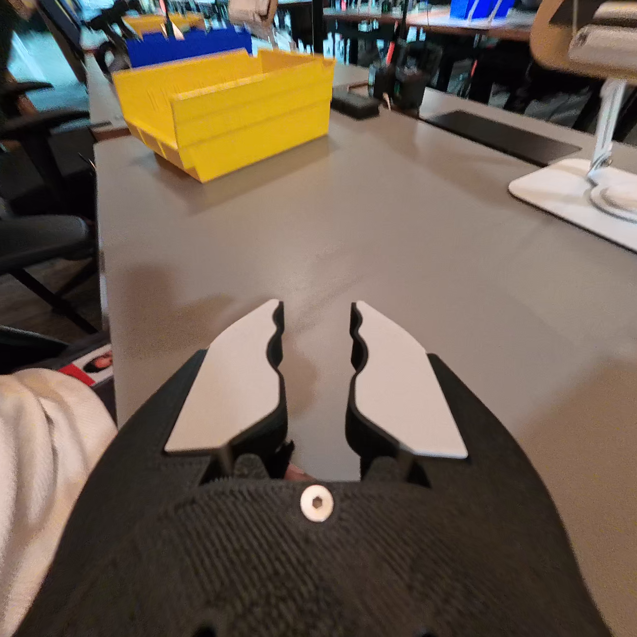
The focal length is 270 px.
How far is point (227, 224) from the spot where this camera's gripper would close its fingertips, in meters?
0.243

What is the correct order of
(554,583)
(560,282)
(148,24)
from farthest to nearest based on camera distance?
(148,24), (560,282), (554,583)

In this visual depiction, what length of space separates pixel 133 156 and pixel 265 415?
0.599 m

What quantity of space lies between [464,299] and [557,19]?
28.0 centimetres

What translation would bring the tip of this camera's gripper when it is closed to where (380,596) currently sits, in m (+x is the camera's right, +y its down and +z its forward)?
(0.010, 0.049, -0.105)

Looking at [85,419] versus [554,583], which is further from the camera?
[85,419]

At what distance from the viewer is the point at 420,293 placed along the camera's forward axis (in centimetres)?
24.9

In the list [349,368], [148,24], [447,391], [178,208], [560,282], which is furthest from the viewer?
[148,24]

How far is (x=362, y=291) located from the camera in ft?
0.829

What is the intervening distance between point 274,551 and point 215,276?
26.2cm

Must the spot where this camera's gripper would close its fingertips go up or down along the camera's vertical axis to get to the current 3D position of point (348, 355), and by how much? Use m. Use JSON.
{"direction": "down", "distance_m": 0.036}

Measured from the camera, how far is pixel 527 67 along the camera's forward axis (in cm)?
133.2

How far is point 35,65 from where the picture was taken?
3.830 meters

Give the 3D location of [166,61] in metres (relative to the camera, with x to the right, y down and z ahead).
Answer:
(-0.356, -0.601, 0.625)

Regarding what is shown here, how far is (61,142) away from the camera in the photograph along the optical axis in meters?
0.835

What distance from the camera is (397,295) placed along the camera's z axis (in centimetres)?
24.8

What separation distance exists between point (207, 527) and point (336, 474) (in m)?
0.131

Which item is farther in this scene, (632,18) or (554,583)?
(632,18)

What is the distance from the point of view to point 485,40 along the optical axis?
1.536 m

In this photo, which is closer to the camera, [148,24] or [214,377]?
[214,377]

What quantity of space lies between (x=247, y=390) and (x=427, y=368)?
5.8 cm

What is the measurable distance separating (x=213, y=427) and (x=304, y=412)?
0.124 metres

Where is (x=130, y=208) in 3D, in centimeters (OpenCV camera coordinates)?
(-25.6, -14.9, 36.3)

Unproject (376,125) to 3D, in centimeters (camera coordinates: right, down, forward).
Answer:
(11.3, -37.6, 52.1)

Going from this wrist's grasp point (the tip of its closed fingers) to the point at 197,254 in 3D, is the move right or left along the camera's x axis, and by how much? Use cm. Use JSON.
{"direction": "left", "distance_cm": 13.4}

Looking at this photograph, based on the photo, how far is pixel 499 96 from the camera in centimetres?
202.5

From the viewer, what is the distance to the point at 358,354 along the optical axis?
0.107 metres
